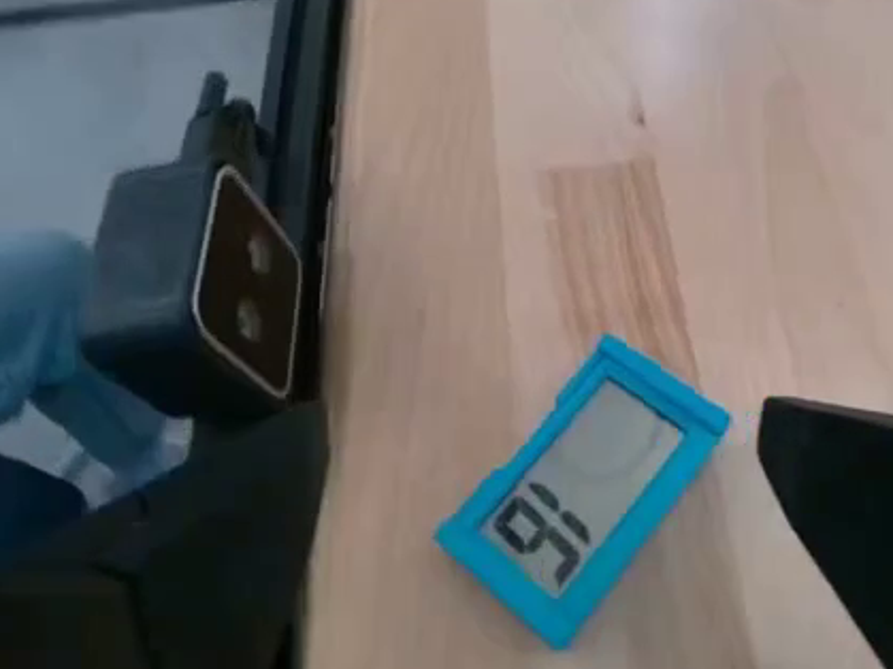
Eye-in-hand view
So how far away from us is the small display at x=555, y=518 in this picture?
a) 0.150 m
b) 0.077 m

a

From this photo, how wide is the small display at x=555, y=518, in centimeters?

2.1 cm

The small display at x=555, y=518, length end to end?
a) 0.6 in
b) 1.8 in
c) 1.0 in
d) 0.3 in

b

